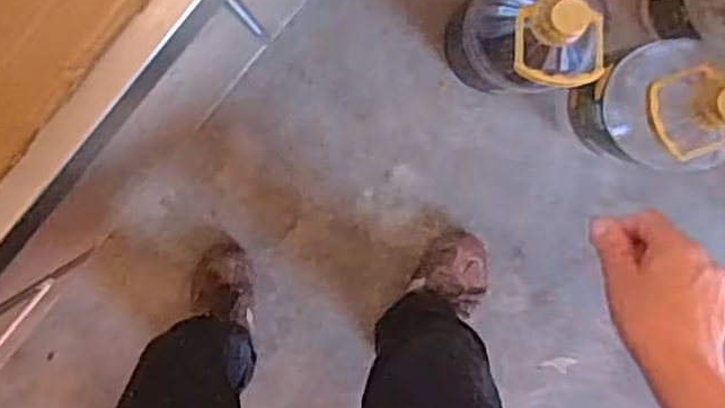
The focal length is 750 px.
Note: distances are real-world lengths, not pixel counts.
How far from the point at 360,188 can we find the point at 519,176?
9.16 inches

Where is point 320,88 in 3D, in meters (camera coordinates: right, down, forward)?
(-0.065, -0.174, 1.120)

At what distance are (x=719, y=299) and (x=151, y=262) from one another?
0.818m

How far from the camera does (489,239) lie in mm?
1188

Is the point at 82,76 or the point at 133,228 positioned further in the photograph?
the point at 133,228

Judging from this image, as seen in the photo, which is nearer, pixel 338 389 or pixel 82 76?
pixel 82 76

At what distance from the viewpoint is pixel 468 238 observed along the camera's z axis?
1137 mm

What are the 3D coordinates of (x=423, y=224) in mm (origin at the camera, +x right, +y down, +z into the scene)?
(82, 26, 1165)

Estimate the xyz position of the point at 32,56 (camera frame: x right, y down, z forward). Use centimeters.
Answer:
(-17.6, -7.7, 37.0)

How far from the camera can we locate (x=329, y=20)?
110.8 centimetres

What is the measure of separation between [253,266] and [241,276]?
3.8 centimetres

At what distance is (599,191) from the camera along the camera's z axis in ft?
3.844

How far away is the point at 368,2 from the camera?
43.90 inches

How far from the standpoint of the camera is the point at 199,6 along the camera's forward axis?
0.386 metres

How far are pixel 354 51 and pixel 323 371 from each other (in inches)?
18.73

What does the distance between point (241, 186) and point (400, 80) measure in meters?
0.287

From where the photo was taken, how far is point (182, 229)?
1133 millimetres

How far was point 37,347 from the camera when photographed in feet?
3.588

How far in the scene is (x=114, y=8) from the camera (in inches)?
14.72

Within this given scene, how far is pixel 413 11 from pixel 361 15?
78mm
